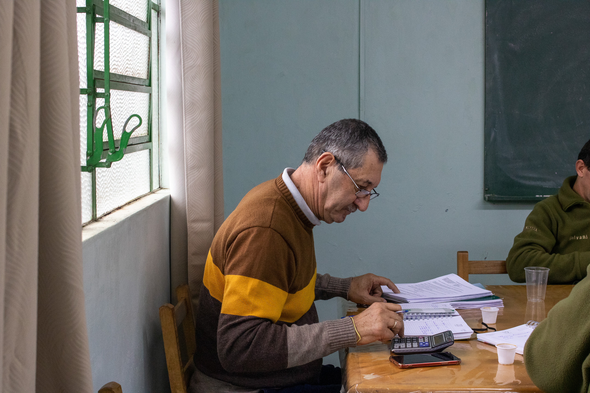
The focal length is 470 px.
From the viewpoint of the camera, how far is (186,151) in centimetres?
175

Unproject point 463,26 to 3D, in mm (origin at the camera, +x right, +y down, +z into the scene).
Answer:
(936, -945, 2629)

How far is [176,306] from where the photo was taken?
1.48 m

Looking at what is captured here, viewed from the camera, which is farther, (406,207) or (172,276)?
(406,207)

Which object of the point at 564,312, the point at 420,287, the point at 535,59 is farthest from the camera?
the point at 535,59

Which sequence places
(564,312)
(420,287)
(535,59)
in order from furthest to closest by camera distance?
(535,59) > (420,287) > (564,312)

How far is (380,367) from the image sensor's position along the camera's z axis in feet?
3.60

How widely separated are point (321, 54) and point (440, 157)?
89 centimetres

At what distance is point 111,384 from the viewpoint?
0.88m

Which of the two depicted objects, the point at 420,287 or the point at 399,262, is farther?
the point at 399,262

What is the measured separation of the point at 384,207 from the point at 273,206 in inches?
59.2

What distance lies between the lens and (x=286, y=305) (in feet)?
4.37

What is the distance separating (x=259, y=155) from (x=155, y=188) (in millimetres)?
914

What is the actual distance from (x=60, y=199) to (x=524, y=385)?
0.96 metres

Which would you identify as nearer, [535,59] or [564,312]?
[564,312]

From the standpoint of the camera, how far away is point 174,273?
1.81 meters

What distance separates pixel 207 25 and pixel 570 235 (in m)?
1.73

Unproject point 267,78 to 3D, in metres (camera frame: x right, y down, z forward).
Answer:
(-0.16, -0.67, 2.68)

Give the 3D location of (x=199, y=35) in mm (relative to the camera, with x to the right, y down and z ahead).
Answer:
(-350, -590, 1729)

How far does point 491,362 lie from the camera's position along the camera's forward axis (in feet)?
3.67

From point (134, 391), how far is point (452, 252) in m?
1.94

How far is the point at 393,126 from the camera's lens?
2.68 meters

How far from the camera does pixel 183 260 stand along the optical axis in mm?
1842
